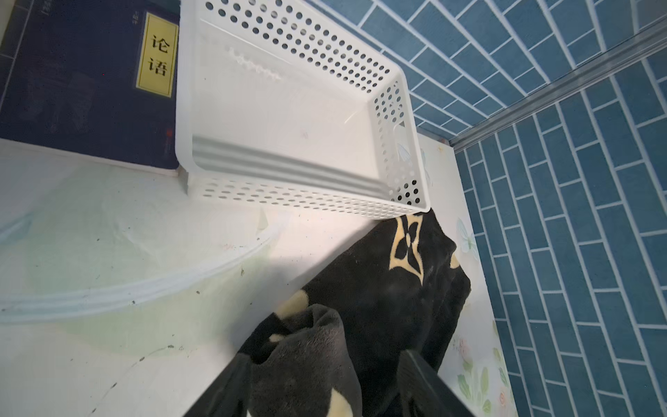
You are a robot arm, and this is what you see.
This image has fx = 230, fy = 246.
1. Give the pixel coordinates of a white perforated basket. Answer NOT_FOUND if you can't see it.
(288,170)
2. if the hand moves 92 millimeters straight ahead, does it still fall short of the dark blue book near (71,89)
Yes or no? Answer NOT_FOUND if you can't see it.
Yes
